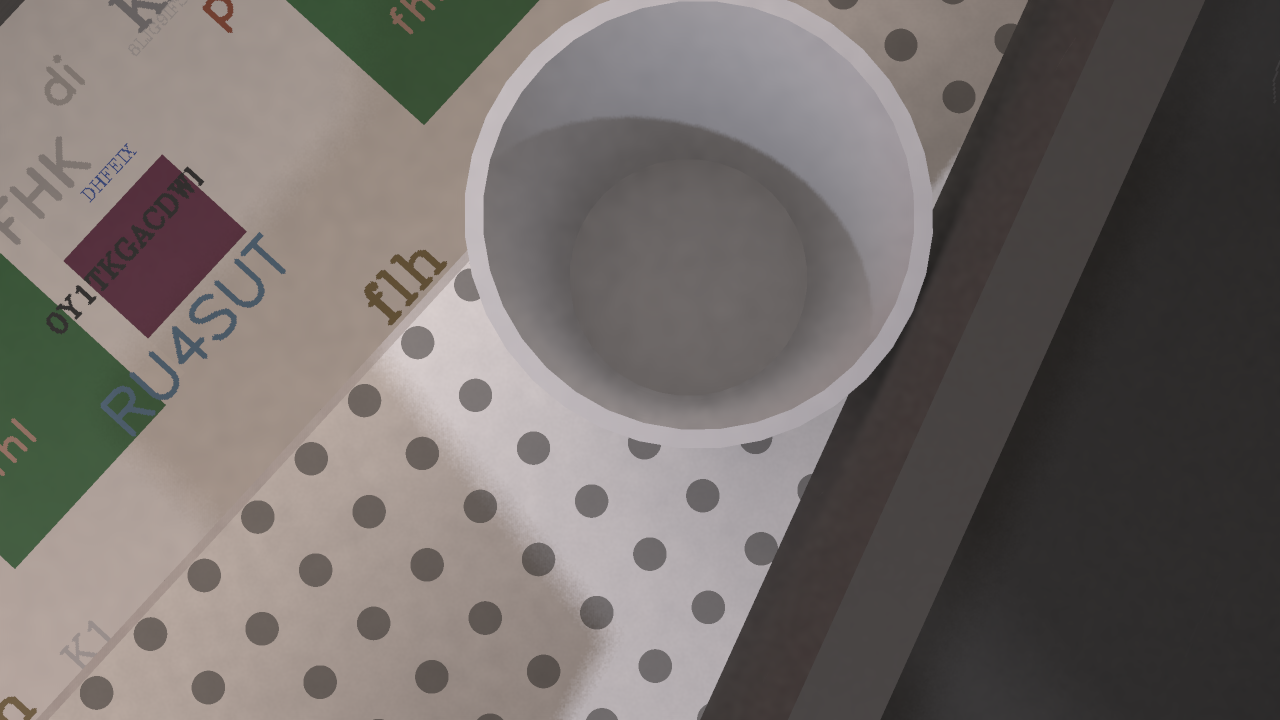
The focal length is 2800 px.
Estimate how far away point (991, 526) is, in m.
0.55
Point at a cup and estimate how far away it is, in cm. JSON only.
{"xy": [698, 218], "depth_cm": 54.9}
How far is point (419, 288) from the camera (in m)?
1.19
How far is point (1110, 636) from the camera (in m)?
0.54
